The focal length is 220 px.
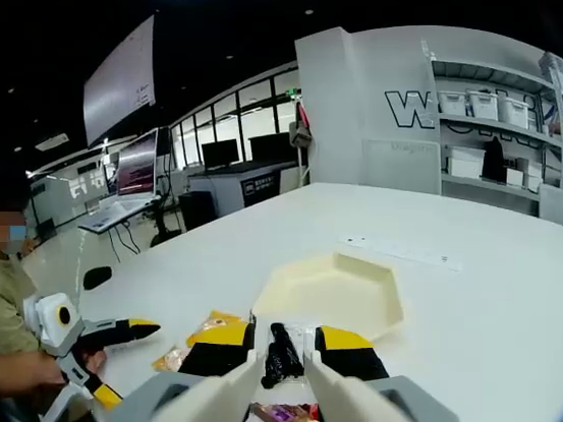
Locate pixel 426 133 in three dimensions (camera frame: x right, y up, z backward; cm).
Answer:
(165.7, 93.5, -196.9)

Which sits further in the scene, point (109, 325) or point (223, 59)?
point (223, 59)

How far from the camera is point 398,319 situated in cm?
21.3

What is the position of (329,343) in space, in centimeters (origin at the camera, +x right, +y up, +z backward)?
(2.1, -5.7, -7.8)

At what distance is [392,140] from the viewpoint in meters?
1.046

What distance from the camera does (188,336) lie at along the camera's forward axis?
0.256 meters

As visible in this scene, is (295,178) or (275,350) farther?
(295,178)

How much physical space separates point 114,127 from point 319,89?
8.176 feet

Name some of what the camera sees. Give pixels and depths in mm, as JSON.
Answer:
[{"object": "white strip", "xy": [401, 252], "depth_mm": 416}, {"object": "container", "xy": [330, 294], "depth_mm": 319}]

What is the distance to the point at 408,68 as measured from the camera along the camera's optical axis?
5.925ft

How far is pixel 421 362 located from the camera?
0.167 metres

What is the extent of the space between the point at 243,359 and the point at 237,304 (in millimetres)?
282

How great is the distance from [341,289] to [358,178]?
2.424 m

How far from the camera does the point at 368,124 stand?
234.3 centimetres

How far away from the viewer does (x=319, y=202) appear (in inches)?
33.07

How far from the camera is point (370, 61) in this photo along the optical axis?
2044mm

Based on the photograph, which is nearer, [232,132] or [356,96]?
[356,96]

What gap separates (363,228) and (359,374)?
1.793ft
